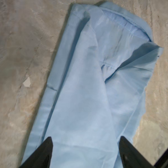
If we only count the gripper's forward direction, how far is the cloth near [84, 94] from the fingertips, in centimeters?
11.4
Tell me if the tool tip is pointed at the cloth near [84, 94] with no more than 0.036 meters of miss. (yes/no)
yes
